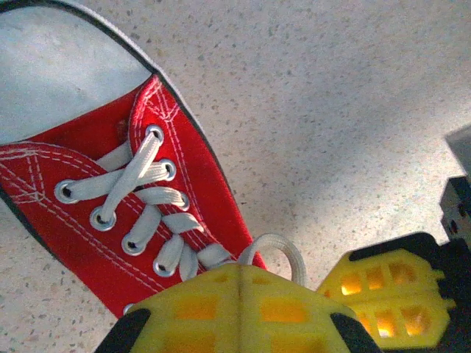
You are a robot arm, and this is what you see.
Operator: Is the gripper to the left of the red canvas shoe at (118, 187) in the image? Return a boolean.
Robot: False
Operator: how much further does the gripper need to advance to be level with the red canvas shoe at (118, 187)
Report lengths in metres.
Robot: 0.028 m.
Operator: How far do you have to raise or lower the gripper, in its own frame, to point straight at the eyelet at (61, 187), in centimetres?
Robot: Up: 2.1 cm.
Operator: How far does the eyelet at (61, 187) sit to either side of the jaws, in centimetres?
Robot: Left: 6.7 cm.
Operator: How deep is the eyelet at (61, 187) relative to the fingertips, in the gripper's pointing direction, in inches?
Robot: 0.9 in.
